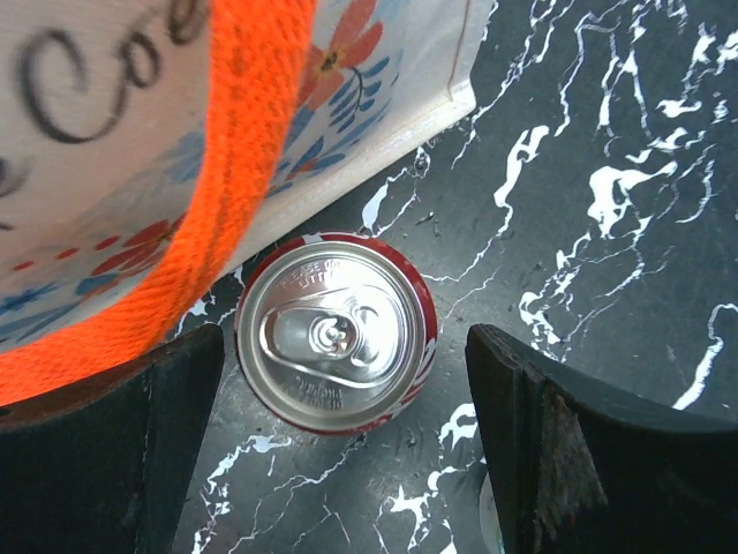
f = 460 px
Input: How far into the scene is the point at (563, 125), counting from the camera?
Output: 25.1 centimeters
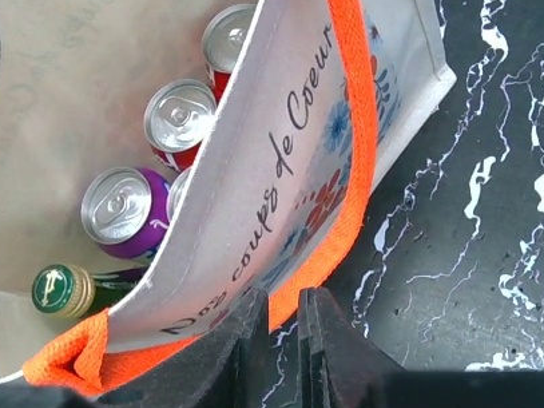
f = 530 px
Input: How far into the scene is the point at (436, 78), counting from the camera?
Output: 41.9 centimeters
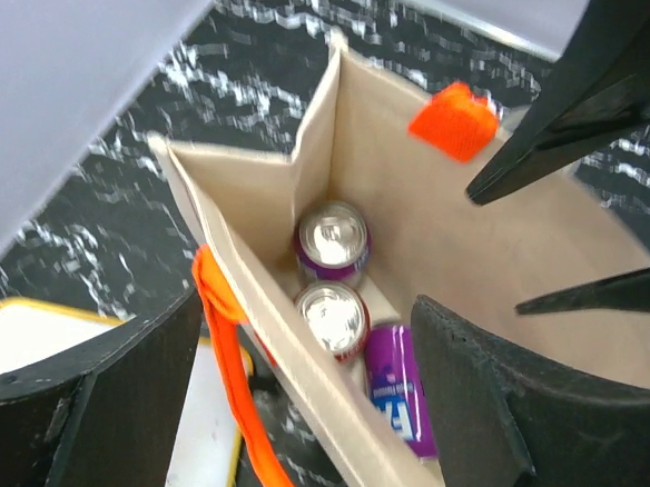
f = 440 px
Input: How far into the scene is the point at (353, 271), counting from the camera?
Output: 35.7 centimeters
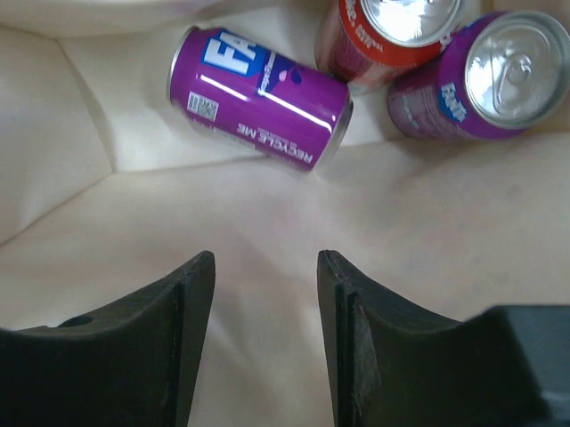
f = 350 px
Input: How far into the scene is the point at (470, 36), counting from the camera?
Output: 17.2 centimeters
